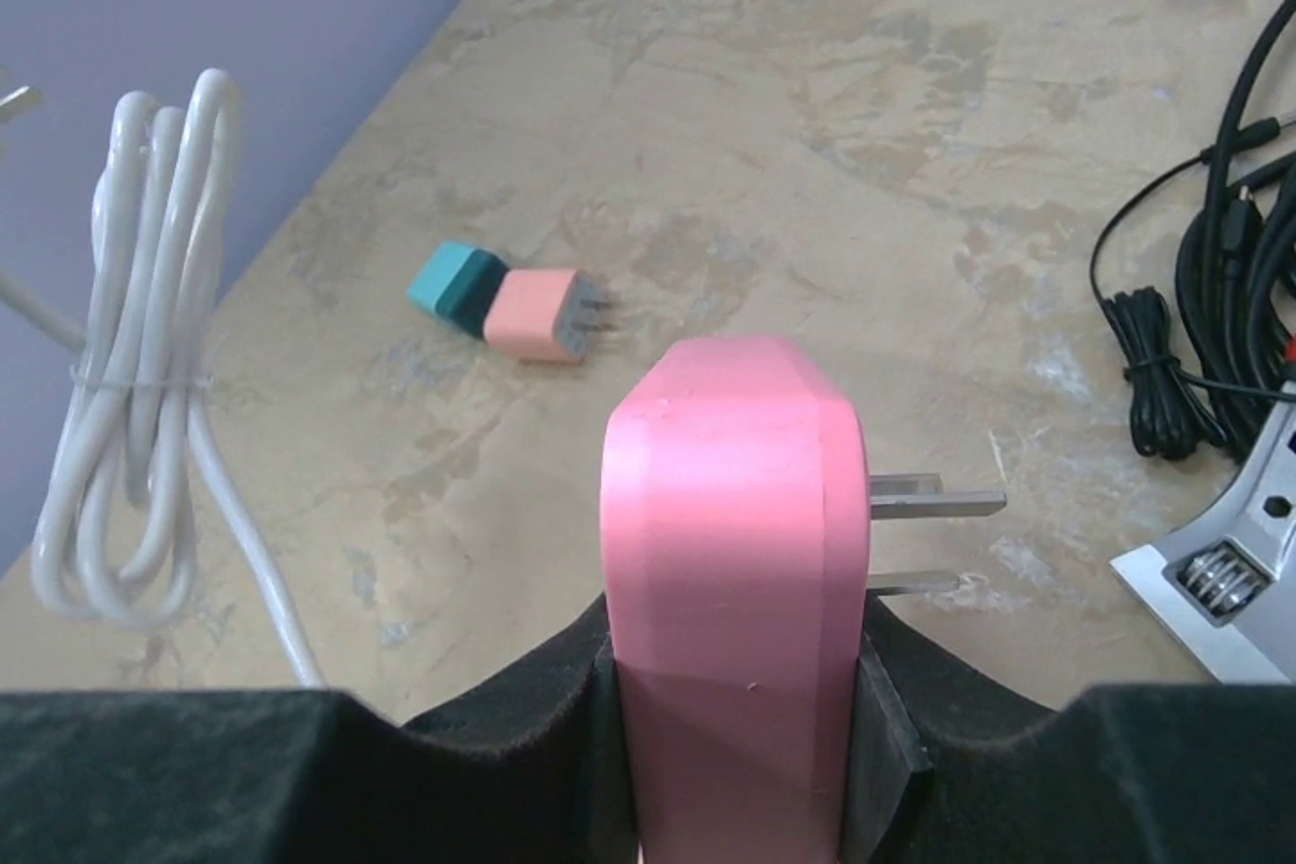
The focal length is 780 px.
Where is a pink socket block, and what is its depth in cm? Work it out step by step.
Position in the image: (737, 517)
Edges: (607, 601), (863, 601)
Span in pixels = 863 − 607 = 256 px
Physical span ≈ 2.9 cm
Depth = focal length × physical span / span in pixels = 780 × 2.9 / 256 = 8.8 cm
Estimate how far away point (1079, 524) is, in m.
0.25
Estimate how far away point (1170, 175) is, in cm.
29.3
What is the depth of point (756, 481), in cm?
8.5
